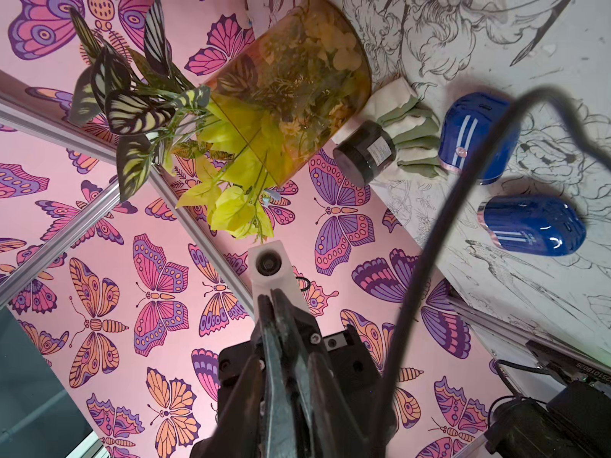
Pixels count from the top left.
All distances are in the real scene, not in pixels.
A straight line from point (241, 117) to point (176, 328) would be 602 millimetres long.
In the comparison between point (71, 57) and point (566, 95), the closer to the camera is point (566, 95).
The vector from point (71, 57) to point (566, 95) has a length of 572 millimetres.
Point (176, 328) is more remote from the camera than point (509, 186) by 405 millimetres.
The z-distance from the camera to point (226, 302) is 670 millimetres.
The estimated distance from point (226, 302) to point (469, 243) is 549 millimetres.
